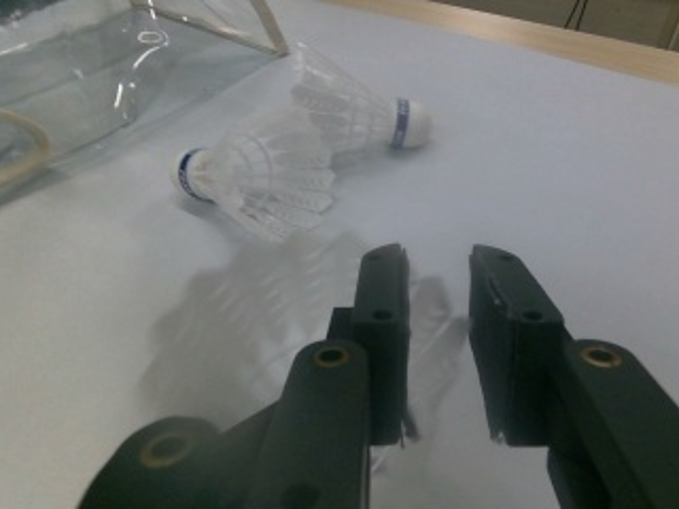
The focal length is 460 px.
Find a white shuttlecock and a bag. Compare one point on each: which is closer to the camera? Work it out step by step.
White shuttlecock: pixel (361, 119), depth: about 24.0 cm
Bag: pixel (71, 68), depth: about 35.3 cm
Compare the depths: 24.0 < 35.3
Answer: white shuttlecock
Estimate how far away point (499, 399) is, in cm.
8.0
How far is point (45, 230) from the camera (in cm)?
23.2
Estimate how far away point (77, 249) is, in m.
0.222
